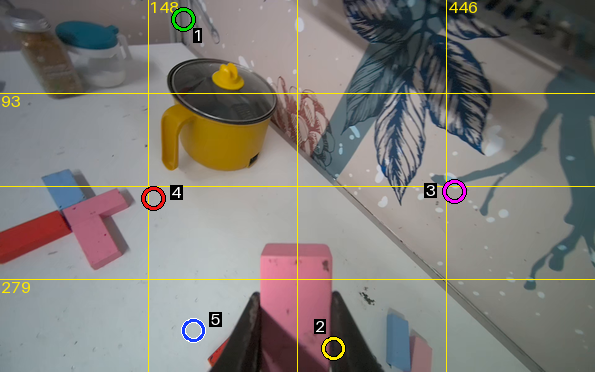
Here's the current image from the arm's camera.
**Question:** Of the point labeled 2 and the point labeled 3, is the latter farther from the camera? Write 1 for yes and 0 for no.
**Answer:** 1

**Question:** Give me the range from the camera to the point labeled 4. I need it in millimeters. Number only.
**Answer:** 329

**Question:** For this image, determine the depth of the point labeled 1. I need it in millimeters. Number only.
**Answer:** 622

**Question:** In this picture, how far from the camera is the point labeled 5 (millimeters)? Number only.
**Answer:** 252

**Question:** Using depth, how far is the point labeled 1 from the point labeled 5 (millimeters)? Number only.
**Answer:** 755

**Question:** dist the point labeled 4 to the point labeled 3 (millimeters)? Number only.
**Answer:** 512

